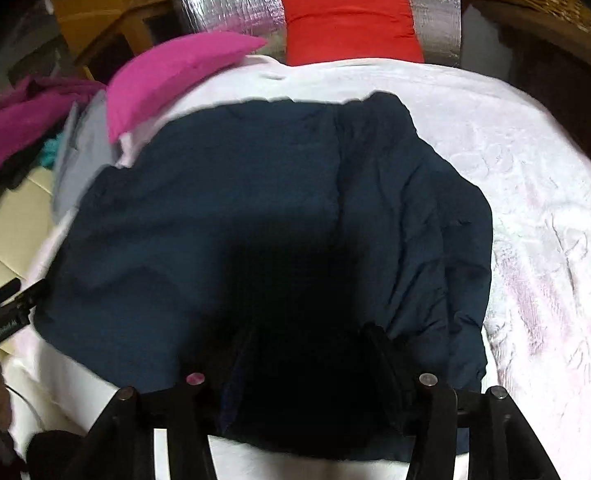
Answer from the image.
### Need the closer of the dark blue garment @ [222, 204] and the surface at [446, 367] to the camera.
The surface at [446, 367].

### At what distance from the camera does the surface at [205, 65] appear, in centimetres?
Roughly 42cm.

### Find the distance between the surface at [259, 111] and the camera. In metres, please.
Roughly 0.23m.

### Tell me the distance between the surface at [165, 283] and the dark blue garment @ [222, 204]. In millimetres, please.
Roughly 66mm.

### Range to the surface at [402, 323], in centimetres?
Roughly 12cm.

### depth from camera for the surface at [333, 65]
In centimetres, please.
Roughly 50cm.

